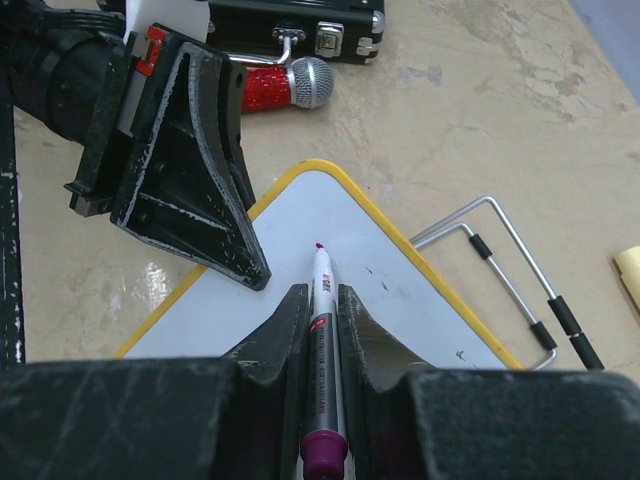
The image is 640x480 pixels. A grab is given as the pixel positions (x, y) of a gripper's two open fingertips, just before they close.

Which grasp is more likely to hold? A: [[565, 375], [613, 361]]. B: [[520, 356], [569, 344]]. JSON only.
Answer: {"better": "B", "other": "misses"}

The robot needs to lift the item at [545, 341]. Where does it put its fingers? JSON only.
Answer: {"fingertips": [[528, 348], [553, 326]]}

